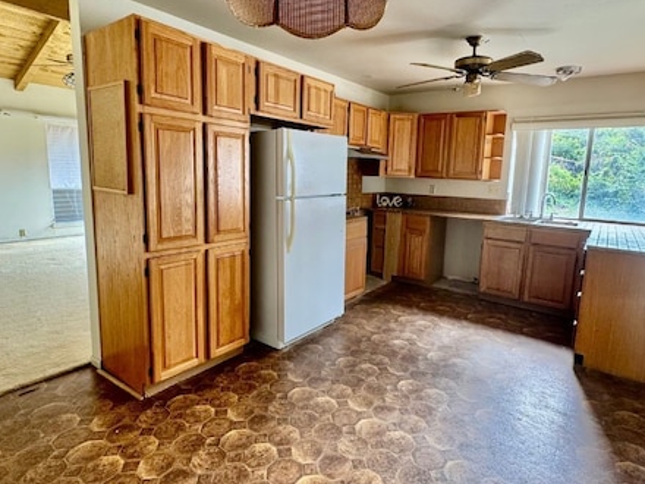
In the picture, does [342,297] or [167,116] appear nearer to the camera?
[167,116]

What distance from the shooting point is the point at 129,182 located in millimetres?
2253

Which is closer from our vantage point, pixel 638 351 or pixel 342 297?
pixel 638 351

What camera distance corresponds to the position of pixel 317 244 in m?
3.30

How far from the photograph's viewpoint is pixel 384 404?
7.98 ft

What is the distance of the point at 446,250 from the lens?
5217 millimetres

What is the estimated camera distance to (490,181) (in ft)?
15.5

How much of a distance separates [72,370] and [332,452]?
1999mm

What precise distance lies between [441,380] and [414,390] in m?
0.26

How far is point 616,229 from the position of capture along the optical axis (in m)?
3.61

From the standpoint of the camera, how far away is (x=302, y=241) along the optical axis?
124 inches

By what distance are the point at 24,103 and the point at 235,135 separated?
6.18 m

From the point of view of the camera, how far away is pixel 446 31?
113 inches

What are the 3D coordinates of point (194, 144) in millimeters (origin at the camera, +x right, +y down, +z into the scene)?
(-816, -635, 2458)

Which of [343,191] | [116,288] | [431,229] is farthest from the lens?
[431,229]

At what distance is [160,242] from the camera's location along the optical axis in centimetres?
238

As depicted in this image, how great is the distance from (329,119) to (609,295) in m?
2.72

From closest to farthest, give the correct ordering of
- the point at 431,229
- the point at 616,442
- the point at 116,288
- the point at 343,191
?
1. the point at 616,442
2. the point at 116,288
3. the point at 343,191
4. the point at 431,229

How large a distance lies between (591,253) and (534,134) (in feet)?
7.11

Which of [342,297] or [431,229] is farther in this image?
[431,229]

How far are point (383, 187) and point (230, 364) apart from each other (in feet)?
11.5

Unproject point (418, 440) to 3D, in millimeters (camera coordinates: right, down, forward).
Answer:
(536, 1083, 2103)

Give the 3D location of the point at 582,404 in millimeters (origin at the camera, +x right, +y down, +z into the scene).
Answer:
(1692, 1041, 2414)
